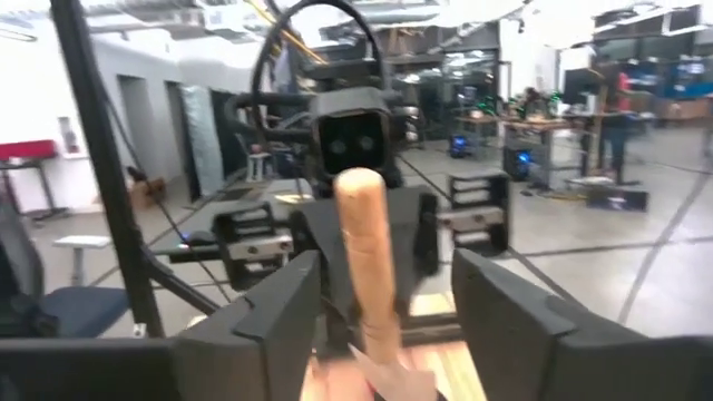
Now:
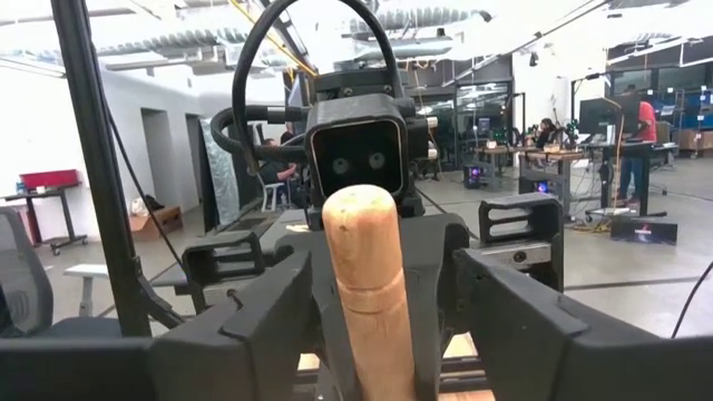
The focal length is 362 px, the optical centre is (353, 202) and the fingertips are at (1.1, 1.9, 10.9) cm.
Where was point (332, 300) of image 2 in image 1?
[336, 250]
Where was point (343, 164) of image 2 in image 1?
[340, 145]
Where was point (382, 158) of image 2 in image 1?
[371, 141]
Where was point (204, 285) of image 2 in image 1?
[227, 244]
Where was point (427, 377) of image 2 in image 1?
[403, 297]
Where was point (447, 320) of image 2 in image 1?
[419, 265]
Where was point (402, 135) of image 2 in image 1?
[387, 123]
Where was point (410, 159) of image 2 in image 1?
[392, 142]
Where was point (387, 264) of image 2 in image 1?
[378, 220]
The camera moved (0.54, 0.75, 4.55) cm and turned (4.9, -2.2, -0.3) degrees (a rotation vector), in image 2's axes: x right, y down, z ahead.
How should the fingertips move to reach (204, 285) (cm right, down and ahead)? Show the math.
Same point in image 1: (227, 244)
Lens distortion: small
Corrected for the turn = (227, 244) rotated by (-4.9, 2.2, 0.3) degrees = (241, 274)
Parallax in x = 241 − 204 = 37 px
Pixels from centre = 241 − 353 = -112 px
Depth = (focal length × move right − pixels from centre × move ahead) ÷ parallax = (362 × 0.54 − (-112) × 4.55) ÷ 37 = (195.48 − (-509.6)) ÷ 37 = 705.08 ÷ 37 = 19.1 cm
Right of the camera = (x − centre x) × depth ÷ focal length = (204 − 353) × 19.1 ÷ 362 = -7.9 cm
Down from the camera = (y − centre y) × depth ÷ focal length = (285 − 202) × 19.1 ÷ 362 = 4.4 cm
From the fingertips = (right, down, depth) − fingertips = (-7.9, 4.4, 19.1) − (1.1, 1.9, 10.9) = (-9.0, 2.5, 8.2) cm
Between the fingers? no
